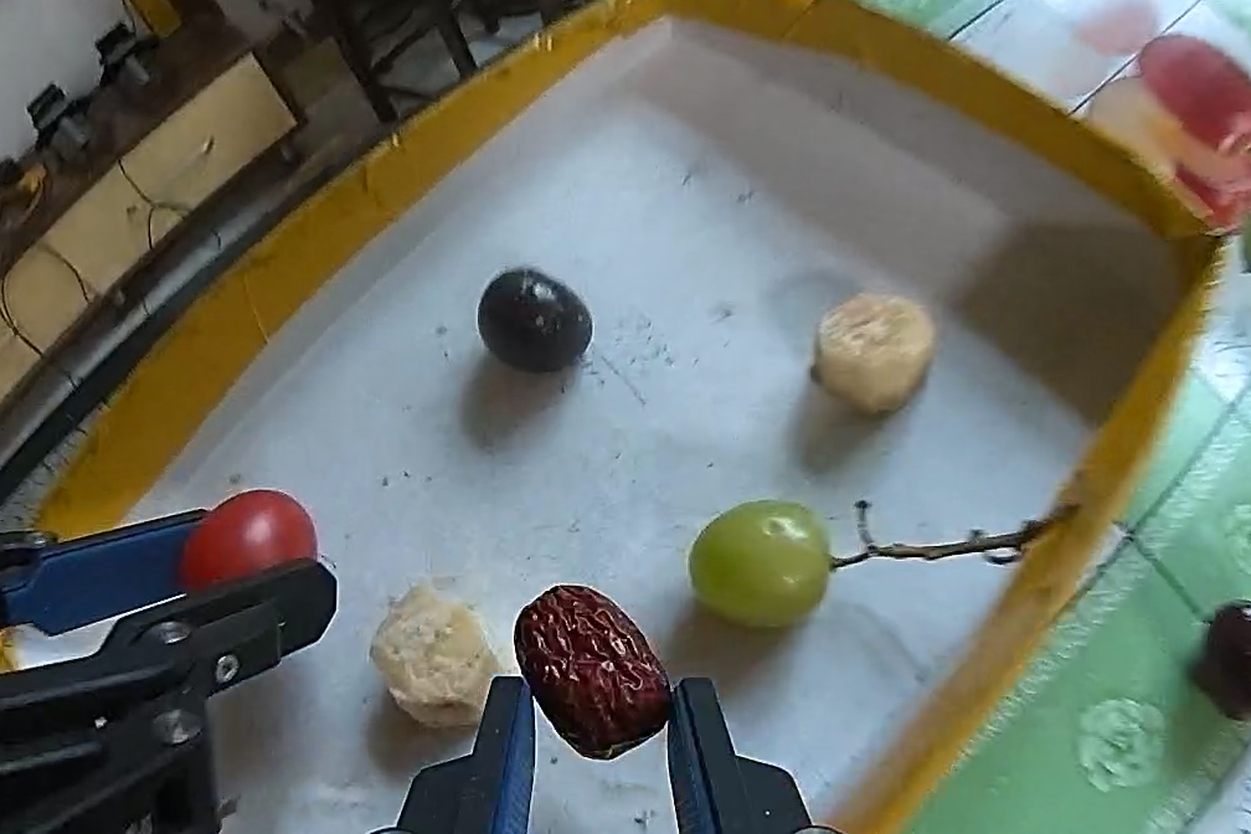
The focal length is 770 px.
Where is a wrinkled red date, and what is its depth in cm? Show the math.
Position in the image: (592, 668)
Edge pixels: (542, 593), (639, 745)
Apparent size = √((639 − 542)² + (745 − 593)²) = 180 px
Actual size ≈ 3.0 cm
Depth = focal length × actual size ÷ apparent size = 770 × 3.0 ÷ 180 = 12.8 cm
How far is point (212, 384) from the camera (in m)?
0.194
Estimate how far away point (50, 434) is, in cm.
24.8
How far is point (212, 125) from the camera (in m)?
1.295
